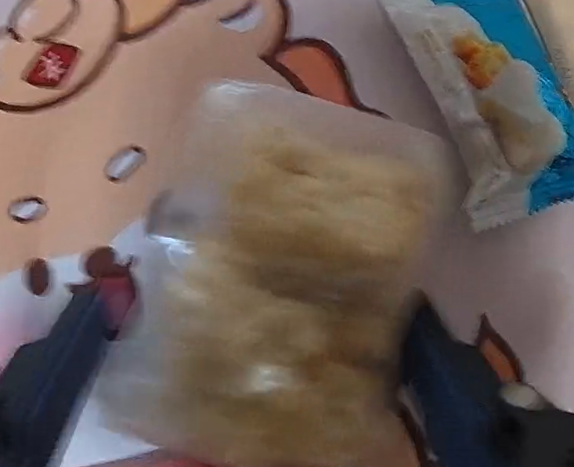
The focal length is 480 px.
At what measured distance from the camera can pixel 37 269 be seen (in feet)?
0.40

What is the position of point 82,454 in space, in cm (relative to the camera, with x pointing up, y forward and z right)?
(-6.4, 11.7, -5.5)

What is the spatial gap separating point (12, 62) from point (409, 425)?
0.16 metres

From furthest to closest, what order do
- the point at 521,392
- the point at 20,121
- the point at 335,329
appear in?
the point at 20,121, the point at 335,329, the point at 521,392

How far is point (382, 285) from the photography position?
9.9 centimetres

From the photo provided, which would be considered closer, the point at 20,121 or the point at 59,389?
the point at 59,389

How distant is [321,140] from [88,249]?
7.2 centimetres

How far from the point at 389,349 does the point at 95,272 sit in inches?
3.12

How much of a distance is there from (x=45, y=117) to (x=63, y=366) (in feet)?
0.27

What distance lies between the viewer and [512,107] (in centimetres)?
11.3

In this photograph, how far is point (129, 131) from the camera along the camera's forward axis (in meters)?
0.13

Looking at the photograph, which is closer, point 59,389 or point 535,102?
point 59,389

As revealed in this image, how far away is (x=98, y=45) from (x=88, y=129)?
2.8 cm

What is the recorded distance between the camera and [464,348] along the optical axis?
92mm

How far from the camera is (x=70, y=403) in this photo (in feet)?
0.28

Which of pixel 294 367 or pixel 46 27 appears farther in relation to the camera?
pixel 46 27

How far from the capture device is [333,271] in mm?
96

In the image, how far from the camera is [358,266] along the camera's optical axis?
0.317ft

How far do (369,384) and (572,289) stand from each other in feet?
0.27

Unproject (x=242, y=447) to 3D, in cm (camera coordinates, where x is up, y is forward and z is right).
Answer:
(-4.7, 9.7, -0.9)

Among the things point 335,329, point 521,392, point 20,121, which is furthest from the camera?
point 20,121

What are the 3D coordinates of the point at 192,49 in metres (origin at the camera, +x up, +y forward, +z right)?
(0.055, 0.135, -0.028)

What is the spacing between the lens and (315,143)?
3.87 inches
